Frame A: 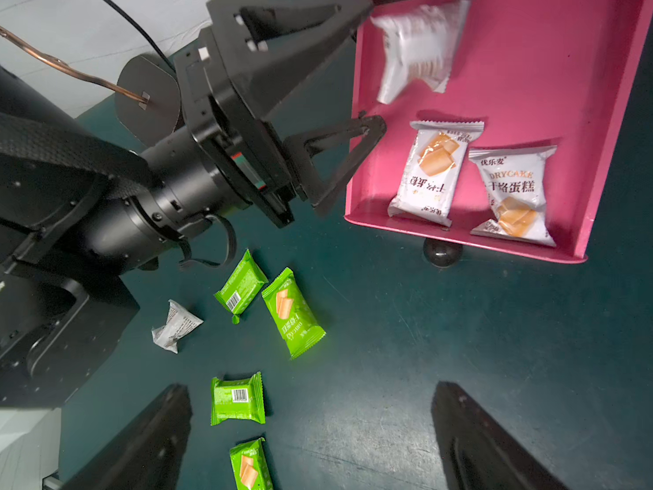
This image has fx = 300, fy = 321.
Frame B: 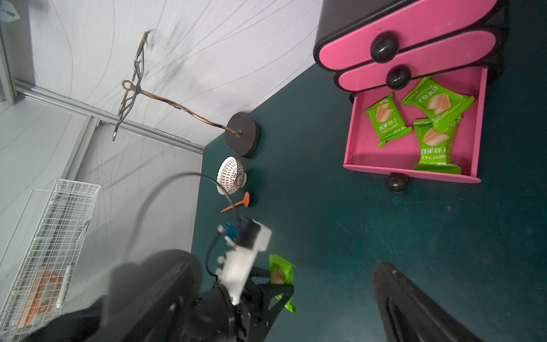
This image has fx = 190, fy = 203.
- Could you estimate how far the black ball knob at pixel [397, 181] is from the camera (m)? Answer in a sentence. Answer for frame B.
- I'd say 0.290 meters.
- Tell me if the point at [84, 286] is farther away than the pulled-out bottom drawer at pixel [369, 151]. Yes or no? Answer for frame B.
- Yes.
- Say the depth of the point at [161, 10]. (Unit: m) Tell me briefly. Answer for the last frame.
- Around 0.423 meters.
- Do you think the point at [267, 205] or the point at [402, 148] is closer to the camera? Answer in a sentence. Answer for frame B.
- The point at [402, 148] is nearer the lens.
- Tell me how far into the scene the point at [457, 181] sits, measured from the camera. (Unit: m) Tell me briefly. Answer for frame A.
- About 0.249 meters.
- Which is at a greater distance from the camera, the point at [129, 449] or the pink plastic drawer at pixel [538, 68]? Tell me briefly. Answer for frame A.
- Looks like the pink plastic drawer at pixel [538, 68].
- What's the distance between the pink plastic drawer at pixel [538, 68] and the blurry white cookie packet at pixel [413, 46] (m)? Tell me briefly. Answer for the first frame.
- About 0.093 meters apart.
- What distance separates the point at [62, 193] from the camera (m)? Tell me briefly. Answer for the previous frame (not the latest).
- Roughly 0.125 meters.
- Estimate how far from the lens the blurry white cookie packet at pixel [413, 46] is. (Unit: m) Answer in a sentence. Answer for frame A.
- The blurry white cookie packet at pixel [413, 46] sits about 0.200 meters away.
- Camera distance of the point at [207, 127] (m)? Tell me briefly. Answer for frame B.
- 0.800 meters.
